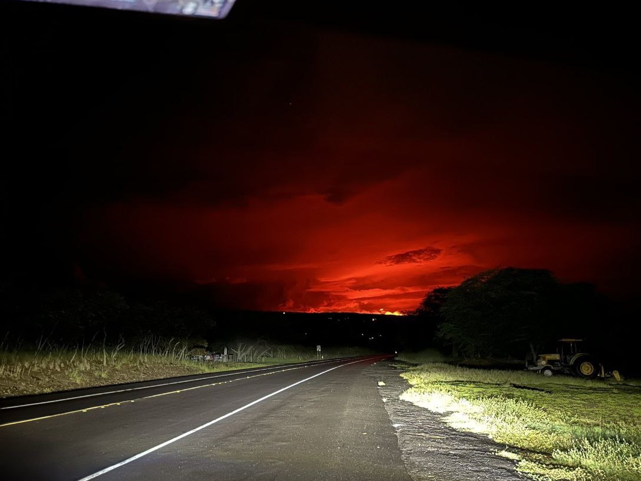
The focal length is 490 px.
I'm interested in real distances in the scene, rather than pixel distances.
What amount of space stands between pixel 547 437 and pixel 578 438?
2.50ft

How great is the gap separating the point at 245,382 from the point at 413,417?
1311 cm

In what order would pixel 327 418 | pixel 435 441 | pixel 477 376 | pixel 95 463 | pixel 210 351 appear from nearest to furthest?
pixel 95 463, pixel 435 441, pixel 327 418, pixel 477 376, pixel 210 351

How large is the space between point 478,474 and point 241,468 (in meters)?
3.46

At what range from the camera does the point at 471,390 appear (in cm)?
1920

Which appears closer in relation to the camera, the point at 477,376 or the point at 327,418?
the point at 327,418

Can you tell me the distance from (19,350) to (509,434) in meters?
27.2

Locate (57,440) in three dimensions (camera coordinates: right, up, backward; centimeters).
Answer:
(-489, -374, -941)

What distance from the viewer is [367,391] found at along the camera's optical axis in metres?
20.0

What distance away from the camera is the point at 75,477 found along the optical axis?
22.6ft

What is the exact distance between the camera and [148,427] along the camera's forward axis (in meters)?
10.8

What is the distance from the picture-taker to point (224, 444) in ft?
30.0

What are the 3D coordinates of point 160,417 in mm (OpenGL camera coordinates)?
(-3902, -4352, -12270)

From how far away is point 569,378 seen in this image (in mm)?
27687

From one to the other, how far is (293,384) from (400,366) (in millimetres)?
21354

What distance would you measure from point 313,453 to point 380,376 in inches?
832

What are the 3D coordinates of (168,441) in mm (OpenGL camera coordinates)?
(-2821, -3758, -9350)

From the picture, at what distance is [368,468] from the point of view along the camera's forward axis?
24.3 ft

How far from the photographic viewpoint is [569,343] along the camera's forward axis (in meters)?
31.8

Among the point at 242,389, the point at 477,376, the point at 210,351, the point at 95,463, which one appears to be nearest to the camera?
the point at 95,463

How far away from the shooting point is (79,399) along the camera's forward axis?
1614 cm

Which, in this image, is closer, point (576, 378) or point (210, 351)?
point (576, 378)

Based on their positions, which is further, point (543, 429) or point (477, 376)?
point (477, 376)
